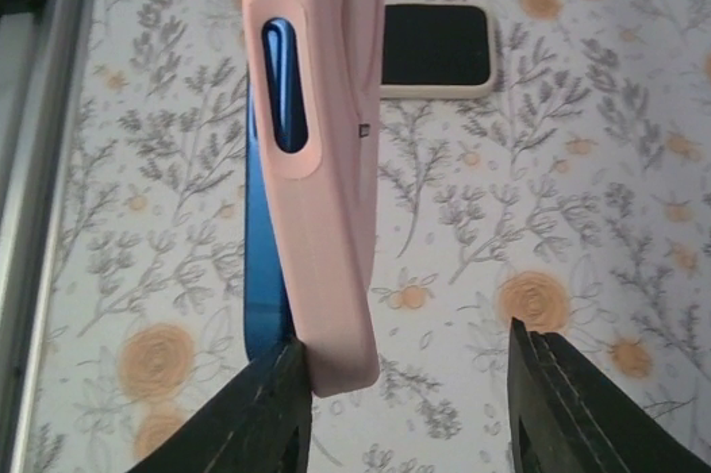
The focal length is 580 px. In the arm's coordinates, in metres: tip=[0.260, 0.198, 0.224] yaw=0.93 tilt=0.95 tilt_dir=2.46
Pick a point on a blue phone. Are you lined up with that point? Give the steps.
Blue phone: pixel (264, 287)
Going straight down, the gripper lands at: (404, 446)
Gap right in the image ≈ -0.026 m
Gap up in the image ≈ 0.011 m
Image right, in the arm's axes = (cos(yaw), sin(yaw)) = (cos(0.93), sin(0.93)) = (0.598, 0.802)
Image up, in the arm's axes = (-sin(yaw), cos(yaw)) = (-0.802, 0.598)
Move = gap right × image right + gap up × image up = -0.026 × (0.598, 0.802) + 0.011 × (-0.802, 0.598) = (-0.024, -0.014) m
Goal = tip + move = (0.260, 0.198) + (-0.024, -0.014) = (0.236, 0.184) m
Distance to move = √((-0.024)² + (-0.014)²) = 0.028 m
Lined up (within 0.02 m)? 0.028 ≥ 0.02, so no
